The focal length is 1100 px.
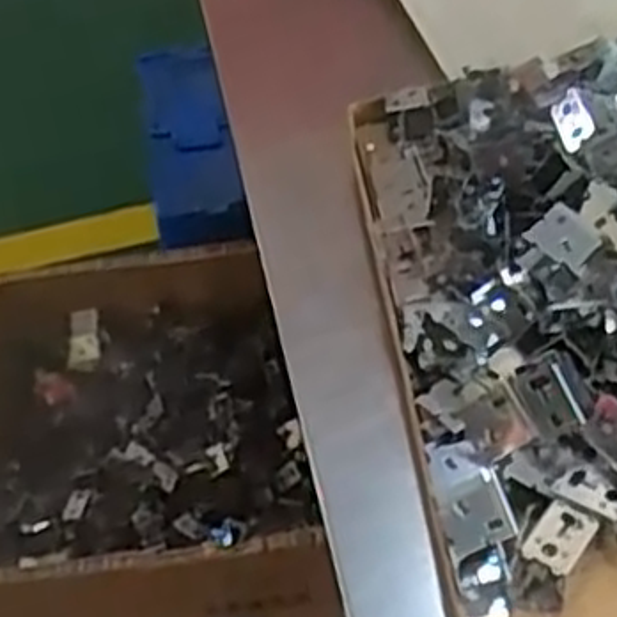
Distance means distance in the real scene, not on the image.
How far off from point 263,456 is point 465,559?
81.6 centimetres

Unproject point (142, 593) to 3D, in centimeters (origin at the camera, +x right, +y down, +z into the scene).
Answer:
(-15.4, 26.3, 108.4)

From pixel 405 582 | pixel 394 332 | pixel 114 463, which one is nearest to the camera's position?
pixel 405 582

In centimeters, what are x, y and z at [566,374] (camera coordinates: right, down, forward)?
(12.2, 3.1, 52.2)

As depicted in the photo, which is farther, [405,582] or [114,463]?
[114,463]

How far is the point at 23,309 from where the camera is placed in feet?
4.57

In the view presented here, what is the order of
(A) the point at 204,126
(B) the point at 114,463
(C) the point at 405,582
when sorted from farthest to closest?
(A) the point at 204,126
(B) the point at 114,463
(C) the point at 405,582

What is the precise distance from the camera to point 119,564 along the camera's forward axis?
107.2 cm

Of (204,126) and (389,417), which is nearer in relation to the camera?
(389,417)

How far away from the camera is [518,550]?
48.1 cm

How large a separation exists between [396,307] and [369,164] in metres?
0.14

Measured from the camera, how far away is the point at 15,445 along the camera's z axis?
4.285 ft

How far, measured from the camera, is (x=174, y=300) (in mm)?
1408

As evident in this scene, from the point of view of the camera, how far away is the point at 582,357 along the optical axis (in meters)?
0.54

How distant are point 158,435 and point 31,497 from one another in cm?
15.4

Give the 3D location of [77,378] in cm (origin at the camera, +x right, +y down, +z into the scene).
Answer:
(-28.3, 8.3, 138.9)

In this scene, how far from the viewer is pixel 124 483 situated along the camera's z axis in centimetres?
121.2

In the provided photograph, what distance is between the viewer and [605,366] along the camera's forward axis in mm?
551

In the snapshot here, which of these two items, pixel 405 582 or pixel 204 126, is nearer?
pixel 405 582

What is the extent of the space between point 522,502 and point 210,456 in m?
0.77

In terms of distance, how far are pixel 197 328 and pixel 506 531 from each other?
0.95m

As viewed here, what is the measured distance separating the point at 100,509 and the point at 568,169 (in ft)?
2.47

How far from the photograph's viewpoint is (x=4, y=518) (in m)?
1.24
